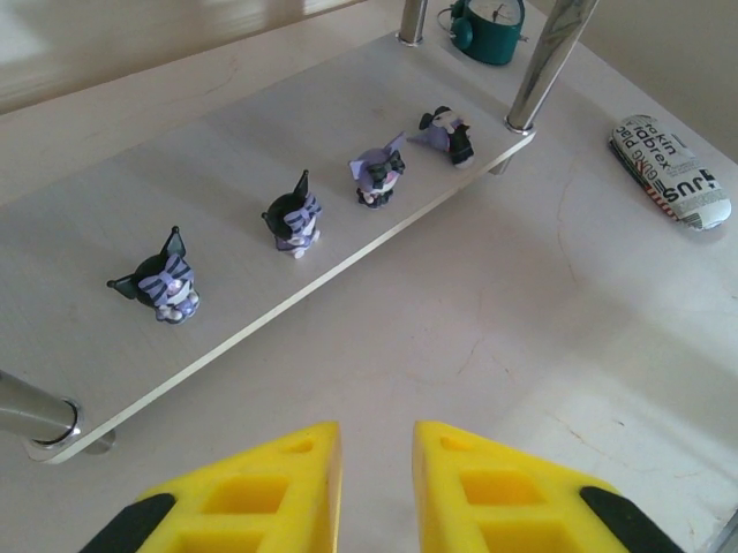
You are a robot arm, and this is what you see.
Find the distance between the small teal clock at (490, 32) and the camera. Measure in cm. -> 56.6 centimeters
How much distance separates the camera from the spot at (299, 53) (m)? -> 0.571 meters
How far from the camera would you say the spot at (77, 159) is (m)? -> 0.455 meters
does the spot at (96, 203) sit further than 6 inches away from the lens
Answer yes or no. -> Yes
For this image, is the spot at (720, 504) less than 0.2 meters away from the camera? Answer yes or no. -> No
